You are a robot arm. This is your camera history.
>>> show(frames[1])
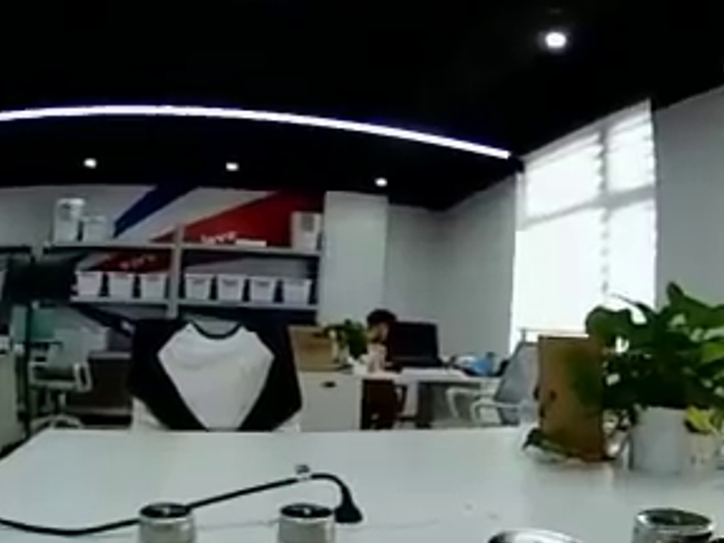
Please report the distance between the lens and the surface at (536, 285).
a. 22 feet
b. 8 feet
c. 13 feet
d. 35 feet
c
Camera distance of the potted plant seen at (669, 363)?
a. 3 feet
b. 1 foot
a
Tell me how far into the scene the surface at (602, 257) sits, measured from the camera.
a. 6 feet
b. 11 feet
b
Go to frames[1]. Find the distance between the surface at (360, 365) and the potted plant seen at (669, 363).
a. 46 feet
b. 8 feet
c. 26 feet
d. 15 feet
b
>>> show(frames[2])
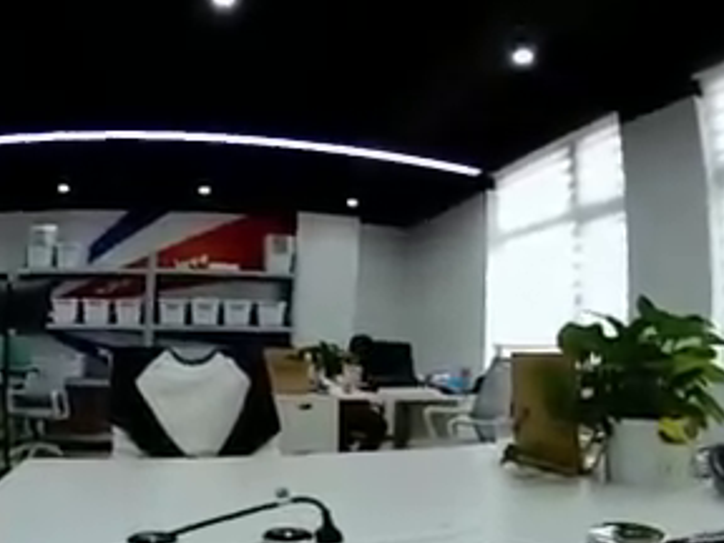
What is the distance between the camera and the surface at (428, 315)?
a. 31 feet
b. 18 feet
b
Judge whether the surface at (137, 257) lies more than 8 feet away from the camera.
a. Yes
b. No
a
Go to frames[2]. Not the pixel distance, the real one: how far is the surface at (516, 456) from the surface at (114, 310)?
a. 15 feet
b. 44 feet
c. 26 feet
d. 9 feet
a
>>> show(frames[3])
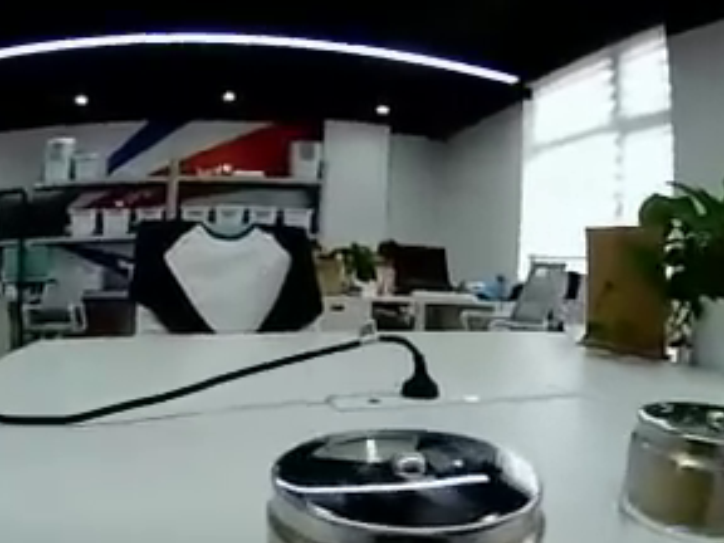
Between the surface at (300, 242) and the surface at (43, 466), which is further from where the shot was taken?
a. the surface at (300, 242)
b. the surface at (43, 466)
a
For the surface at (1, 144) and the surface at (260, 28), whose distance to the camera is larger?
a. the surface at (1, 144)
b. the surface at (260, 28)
a
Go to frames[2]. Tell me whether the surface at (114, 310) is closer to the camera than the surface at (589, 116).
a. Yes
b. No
b
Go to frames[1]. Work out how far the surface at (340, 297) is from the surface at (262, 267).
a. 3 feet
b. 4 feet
a
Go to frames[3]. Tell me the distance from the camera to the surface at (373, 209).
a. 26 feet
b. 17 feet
b
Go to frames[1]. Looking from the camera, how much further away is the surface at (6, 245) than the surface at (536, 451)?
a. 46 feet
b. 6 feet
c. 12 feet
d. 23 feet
c
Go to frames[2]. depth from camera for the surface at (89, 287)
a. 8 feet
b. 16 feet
b
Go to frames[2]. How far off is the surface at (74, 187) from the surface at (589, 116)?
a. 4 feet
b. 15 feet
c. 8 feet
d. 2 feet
b
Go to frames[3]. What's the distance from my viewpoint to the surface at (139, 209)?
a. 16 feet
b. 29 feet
a
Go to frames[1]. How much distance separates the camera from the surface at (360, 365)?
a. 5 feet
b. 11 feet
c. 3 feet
b
